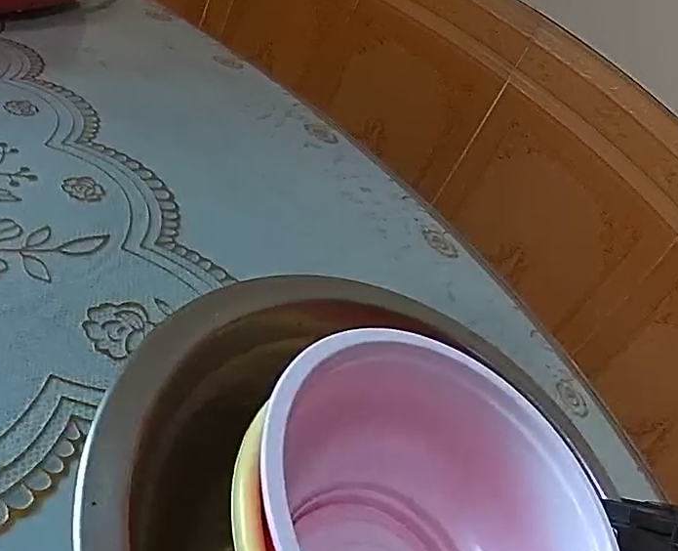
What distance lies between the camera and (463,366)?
16.7 cm

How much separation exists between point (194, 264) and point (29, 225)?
0.240 ft

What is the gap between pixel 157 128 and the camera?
0.35 m

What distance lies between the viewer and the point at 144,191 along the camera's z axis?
28.6cm

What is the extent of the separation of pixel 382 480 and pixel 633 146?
947 mm

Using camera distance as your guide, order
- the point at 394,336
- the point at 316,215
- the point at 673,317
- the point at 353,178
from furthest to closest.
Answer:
1. the point at 673,317
2. the point at 353,178
3. the point at 316,215
4. the point at 394,336

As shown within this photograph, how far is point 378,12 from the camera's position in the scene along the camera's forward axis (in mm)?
1214

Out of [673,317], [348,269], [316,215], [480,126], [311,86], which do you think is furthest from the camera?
[311,86]

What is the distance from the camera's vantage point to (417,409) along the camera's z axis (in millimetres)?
168

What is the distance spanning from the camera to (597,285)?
98.5cm

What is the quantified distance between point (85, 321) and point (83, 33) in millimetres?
351

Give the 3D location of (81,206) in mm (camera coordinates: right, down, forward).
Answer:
(-113, -36, 256)

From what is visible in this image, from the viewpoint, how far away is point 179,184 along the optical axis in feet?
1.00

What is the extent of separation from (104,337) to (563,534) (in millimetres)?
168

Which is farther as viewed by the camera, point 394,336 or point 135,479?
point 394,336

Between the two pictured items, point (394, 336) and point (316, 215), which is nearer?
point (394, 336)

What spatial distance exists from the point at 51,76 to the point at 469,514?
358 millimetres

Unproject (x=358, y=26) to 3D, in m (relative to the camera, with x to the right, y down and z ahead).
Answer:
(0.075, -0.552, 1.253)

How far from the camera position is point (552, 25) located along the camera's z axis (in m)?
0.98

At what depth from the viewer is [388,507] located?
0.17 meters

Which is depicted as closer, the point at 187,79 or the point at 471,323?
the point at 471,323

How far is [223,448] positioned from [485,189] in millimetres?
1050

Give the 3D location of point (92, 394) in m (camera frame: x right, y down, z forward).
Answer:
(-0.080, 0.037, 0.180)
